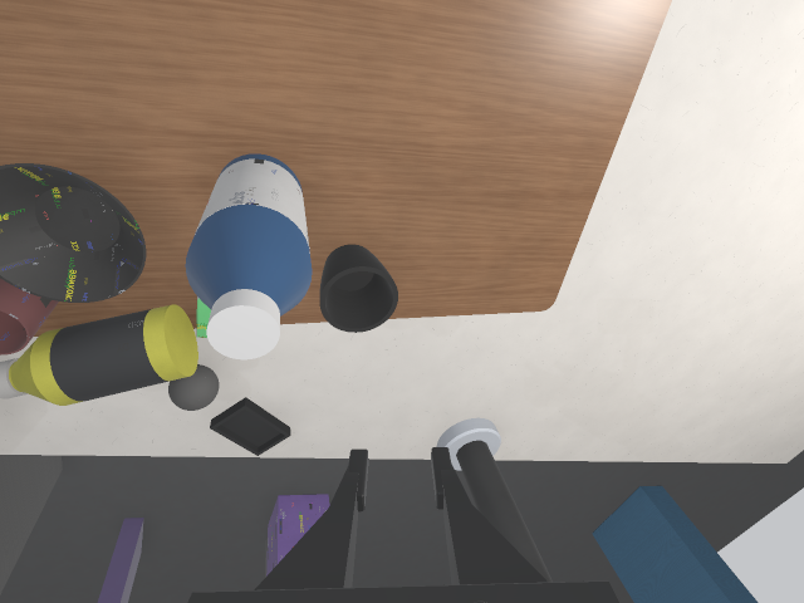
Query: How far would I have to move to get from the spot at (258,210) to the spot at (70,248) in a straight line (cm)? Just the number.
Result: 20
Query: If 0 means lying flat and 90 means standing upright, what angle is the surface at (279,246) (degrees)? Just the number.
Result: 61
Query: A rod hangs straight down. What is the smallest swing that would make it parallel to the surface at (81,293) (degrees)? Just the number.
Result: 35
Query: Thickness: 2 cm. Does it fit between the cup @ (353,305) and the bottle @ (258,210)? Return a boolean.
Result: True
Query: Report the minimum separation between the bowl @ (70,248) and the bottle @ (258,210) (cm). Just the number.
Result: 5
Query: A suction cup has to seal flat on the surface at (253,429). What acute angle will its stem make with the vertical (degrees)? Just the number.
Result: 0
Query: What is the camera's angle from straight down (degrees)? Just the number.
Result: 37
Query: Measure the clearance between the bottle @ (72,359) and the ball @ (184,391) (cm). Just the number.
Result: 1
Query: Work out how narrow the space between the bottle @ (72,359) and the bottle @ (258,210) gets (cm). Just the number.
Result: 8
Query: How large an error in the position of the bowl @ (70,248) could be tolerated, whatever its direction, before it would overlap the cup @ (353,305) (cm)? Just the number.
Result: 12
